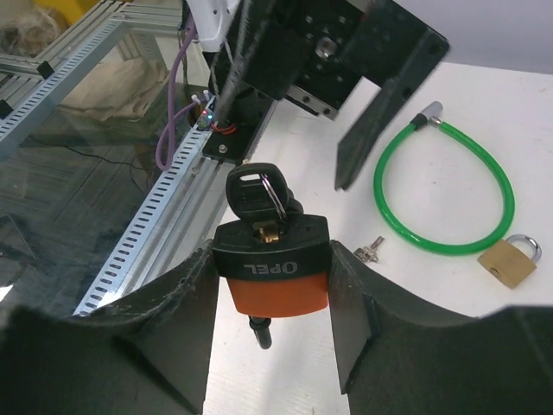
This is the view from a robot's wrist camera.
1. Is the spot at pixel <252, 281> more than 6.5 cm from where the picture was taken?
yes
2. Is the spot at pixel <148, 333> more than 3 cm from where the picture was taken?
yes
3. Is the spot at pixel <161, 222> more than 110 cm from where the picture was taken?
no
